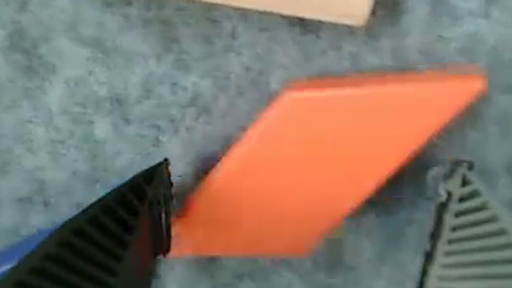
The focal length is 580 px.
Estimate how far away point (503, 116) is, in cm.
11.1
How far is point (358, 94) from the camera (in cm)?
10.3
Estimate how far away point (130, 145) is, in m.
0.124
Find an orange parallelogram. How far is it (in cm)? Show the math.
Location: (322, 158)
Edge pixels: (270, 103), (362, 202)
Size in the image = √((362 − 270)² + (202 − 103)²) = 135 px
Real size ≈ 2.7 cm
Distance = focal length × real size / size in the image = 580 × 2.7 / 135 = 11.6 cm
